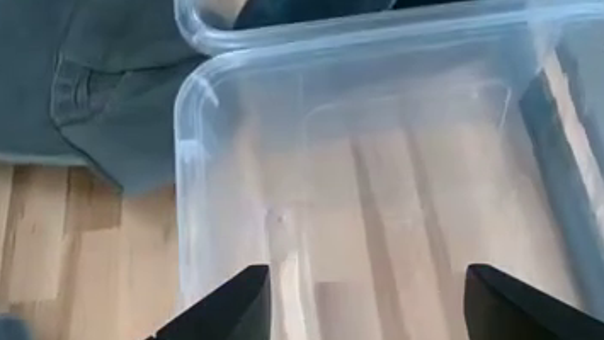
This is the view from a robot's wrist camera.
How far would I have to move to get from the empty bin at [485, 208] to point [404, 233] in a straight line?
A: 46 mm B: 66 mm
B
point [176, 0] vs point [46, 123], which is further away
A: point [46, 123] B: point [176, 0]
A
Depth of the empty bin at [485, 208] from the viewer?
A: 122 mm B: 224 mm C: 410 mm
C
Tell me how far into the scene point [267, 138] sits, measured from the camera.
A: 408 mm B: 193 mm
A
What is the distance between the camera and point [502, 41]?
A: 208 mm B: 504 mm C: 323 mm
C
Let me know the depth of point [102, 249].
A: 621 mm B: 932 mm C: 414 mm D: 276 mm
C
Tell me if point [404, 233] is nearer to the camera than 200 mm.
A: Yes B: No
B
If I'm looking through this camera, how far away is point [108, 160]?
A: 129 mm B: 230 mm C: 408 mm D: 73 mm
C
